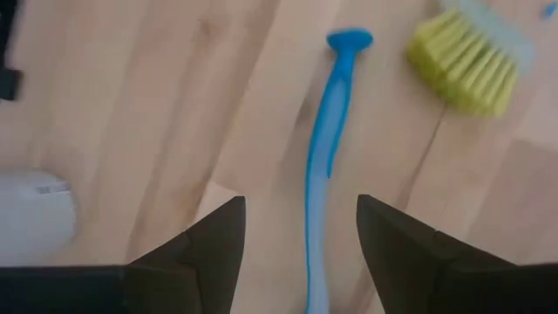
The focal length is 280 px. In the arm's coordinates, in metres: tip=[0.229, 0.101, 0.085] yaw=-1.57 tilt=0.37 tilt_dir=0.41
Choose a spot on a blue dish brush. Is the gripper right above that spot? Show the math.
Blue dish brush: pixel (322, 188)
Going straight down, the gripper lands at: (310, 183)
Error right in the image: about 0.007 m
Error up in the image: about -0.004 m
Image right, in the arm's axes = (cos(yaw), sin(yaw)) = (cos(-1.57), sin(-1.57)) = (0.001, -1.000)
Image up, in the arm's axes = (-sin(yaw), cos(yaw)) = (1.000, 0.001)
Move = error right * image right + error up * image up = 0.007 * (0.001, -1.000) + (-0.004) * (1.000, 0.001) = (-0.004, -0.007) m
Target = tip + move = (0.229, 0.101) + (-0.004, -0.007) = (0.225, 0.094) m
Distance to move = sqrt((-0.004)^2 + (-0.007)^2) = 0.008 m
Lined up (within 0.02 m)? 0.008 < 0.02, so yes
